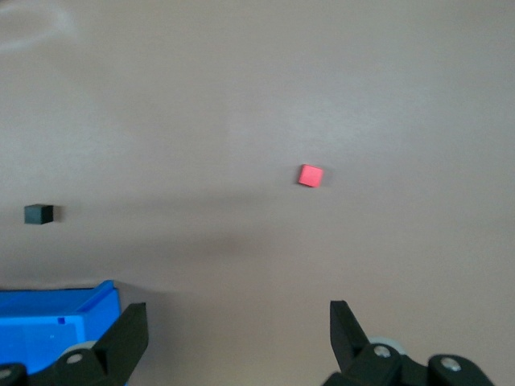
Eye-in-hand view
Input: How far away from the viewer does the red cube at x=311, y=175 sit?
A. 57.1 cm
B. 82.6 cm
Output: A. 57.1 cm
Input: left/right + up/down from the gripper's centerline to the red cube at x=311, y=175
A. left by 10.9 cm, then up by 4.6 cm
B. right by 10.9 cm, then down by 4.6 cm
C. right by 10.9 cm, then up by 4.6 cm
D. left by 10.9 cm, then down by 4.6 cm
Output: C. right by 10.9 cm, then up by 4.6 cm
